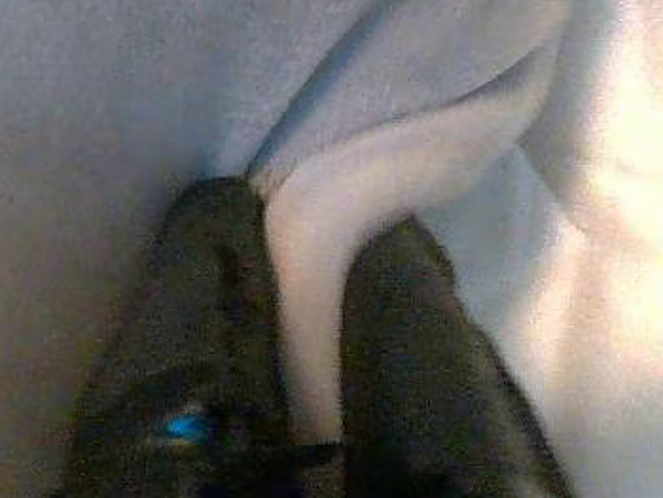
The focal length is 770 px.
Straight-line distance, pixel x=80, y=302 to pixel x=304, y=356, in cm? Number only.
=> 2.5
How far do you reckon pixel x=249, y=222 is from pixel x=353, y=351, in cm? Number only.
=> 1.8
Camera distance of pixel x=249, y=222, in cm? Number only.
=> 8.1
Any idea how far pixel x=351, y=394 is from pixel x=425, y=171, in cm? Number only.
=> 2.8
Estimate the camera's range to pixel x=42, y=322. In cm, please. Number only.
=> 7.6
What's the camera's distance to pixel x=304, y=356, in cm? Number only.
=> 7.5
